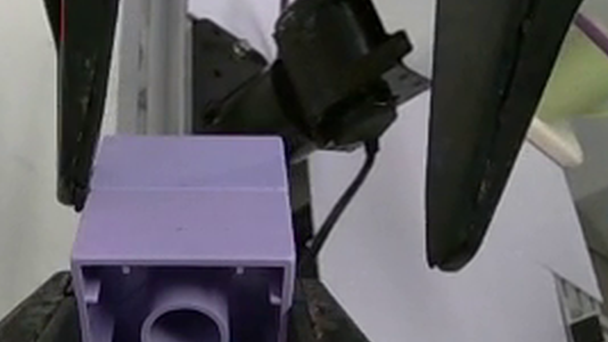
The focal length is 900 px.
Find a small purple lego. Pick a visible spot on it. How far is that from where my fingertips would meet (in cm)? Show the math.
Where the fingertips would meet: at (187, 296), depth ≈ 14.9 cm
Small purple lego: at (183, 254), depth ≈ 12.6 cm
Ahead = object depth - fingertip depth = 12.6 - 14.9 = -2.3 cm
Right of the fingertips ≈ 0.0 cm
Down from the fingertips ≈ -0.8 cm
Straight-line distance = sqrt(ahead^2 + right^2 + down^2) = sqrt((-2.3)^2 + 0.0^2 + (-0.8)^2) = 2.4 cm
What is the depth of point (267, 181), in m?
0.144
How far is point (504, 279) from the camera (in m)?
0.817
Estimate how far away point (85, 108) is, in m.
0.136
